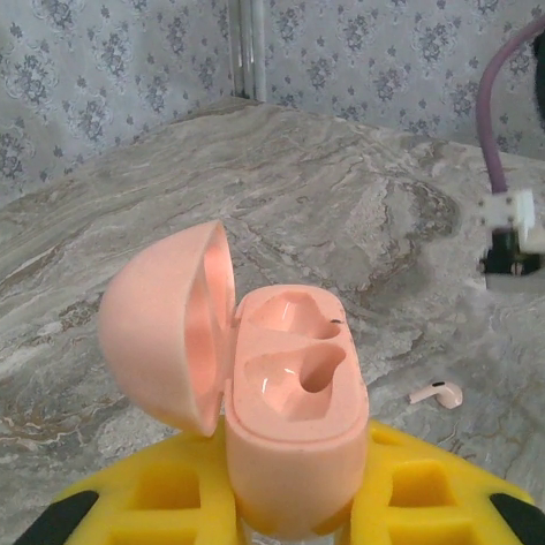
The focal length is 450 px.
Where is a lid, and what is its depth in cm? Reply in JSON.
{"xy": [159, 328], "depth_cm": 5.6}
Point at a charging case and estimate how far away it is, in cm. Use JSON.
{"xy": [297, 403], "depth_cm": 6.7}
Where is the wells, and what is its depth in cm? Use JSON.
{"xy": [293, 375], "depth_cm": 7.3}
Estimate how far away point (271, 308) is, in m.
0.09
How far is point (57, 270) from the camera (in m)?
0.39
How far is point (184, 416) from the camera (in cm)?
6.1
